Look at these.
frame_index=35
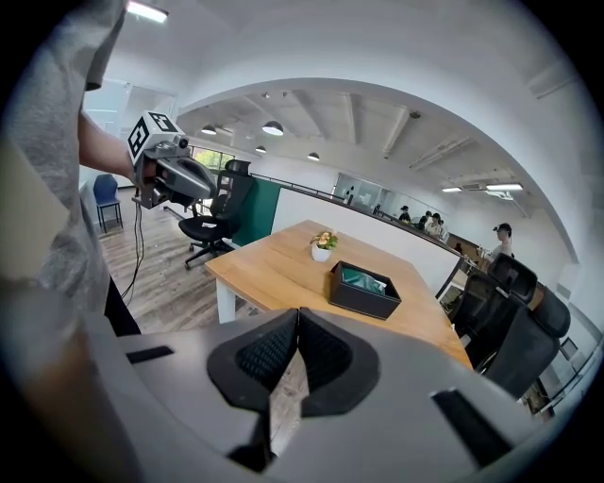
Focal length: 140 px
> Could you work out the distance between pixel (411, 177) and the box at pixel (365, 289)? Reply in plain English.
The distance is about 6713 mm.
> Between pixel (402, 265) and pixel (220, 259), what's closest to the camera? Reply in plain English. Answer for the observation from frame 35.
Pixel (220, 259) is closest.
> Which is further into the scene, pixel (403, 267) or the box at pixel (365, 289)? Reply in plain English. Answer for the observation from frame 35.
It would be pixel (403, 267).
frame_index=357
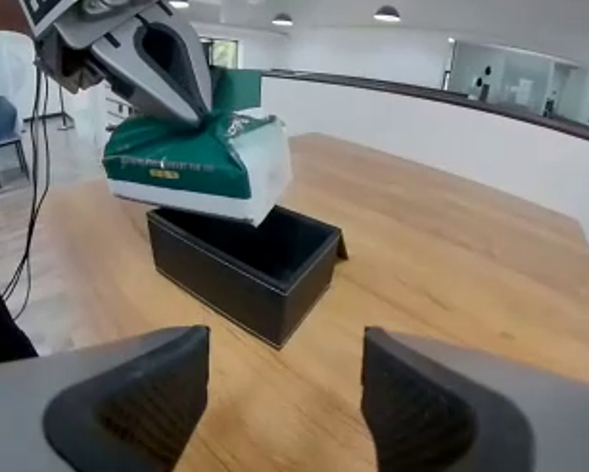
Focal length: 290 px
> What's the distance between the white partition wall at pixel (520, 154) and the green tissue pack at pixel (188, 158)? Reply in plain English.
956 mm or so.
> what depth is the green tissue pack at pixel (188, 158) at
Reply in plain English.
It's 202 mm away.
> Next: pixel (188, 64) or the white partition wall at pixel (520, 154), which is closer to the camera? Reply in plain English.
Pixel (188, 64) is nearer the lens.
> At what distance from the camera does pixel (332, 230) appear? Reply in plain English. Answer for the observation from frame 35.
1250 mm, roughly.
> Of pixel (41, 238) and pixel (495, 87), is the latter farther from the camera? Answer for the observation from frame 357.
yes
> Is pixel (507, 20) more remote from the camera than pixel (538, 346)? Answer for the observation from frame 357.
yes
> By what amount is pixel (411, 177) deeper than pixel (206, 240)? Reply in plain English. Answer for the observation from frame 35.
It's 3602 mm farther away.
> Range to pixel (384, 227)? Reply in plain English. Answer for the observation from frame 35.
1108 mm, roughly.
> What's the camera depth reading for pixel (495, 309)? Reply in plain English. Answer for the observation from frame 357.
Close to 379 mm.
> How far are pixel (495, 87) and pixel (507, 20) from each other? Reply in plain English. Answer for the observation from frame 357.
Close to 1313 mm.
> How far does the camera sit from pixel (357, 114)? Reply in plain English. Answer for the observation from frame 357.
That's 1055 mm.
